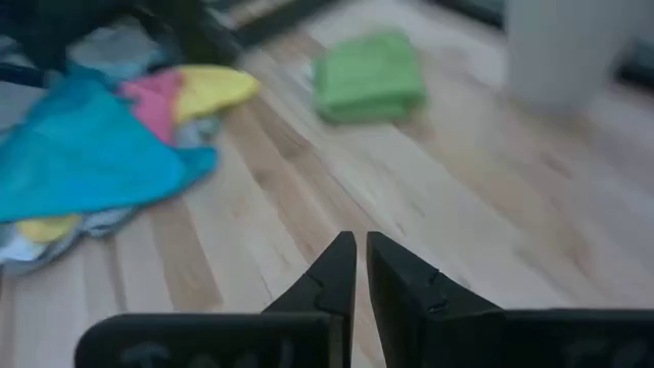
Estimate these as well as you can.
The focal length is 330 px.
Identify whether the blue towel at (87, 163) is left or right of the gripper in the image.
From what I can see, left.
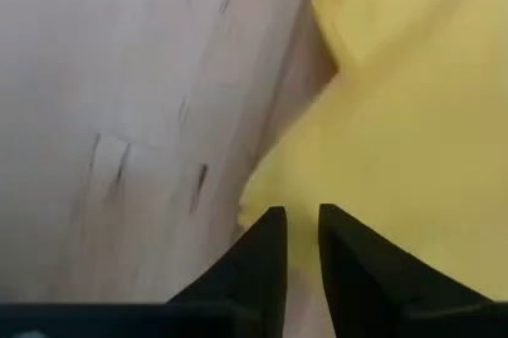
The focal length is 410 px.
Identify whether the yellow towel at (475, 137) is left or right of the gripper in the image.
From what I can see, right.
